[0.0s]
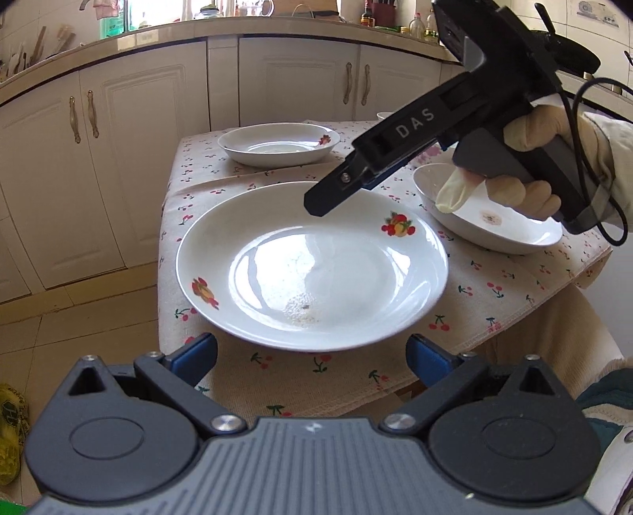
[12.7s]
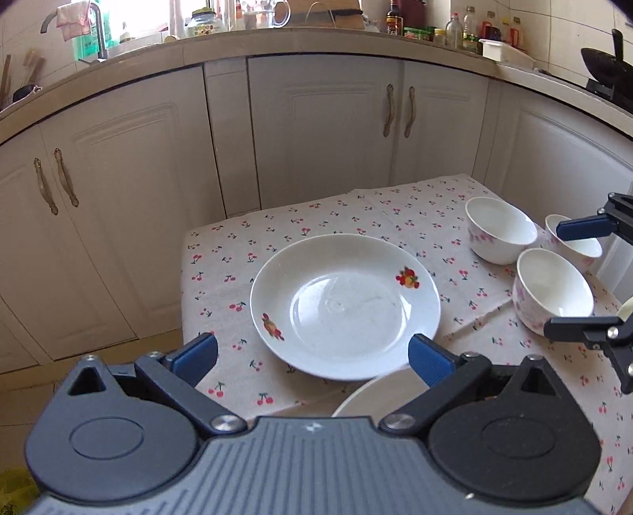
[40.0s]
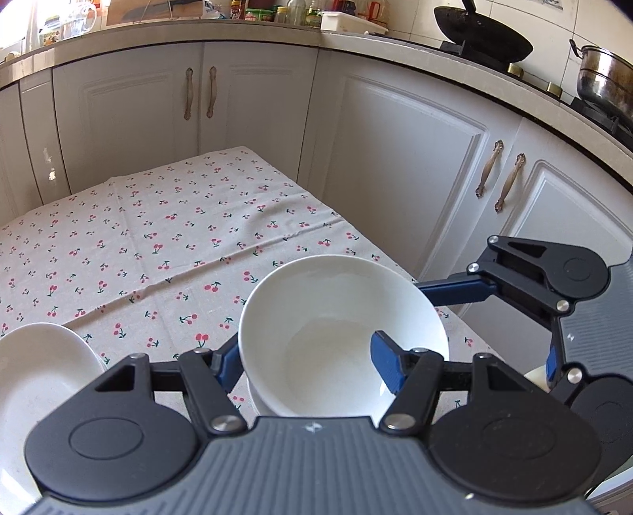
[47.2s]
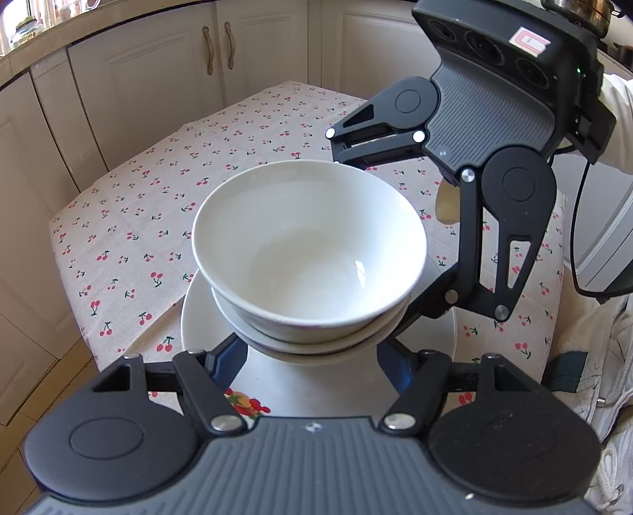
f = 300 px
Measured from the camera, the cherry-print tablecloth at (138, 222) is 0.317 m away.
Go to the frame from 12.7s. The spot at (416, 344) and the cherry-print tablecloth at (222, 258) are 0.292 m apart.
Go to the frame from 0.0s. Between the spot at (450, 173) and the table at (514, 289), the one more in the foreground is the table at (514, 289).
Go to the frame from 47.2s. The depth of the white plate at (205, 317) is 0.213 m.
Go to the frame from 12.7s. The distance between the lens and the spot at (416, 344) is 0.125 m.
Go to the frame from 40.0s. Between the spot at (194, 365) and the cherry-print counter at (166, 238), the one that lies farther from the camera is the cherry-print counter at (166, 238).
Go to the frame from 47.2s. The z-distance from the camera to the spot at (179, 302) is 0.245 m.
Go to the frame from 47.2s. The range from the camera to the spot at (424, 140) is 0.139 m.
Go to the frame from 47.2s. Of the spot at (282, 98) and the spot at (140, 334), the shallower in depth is the spot at (140, 334).
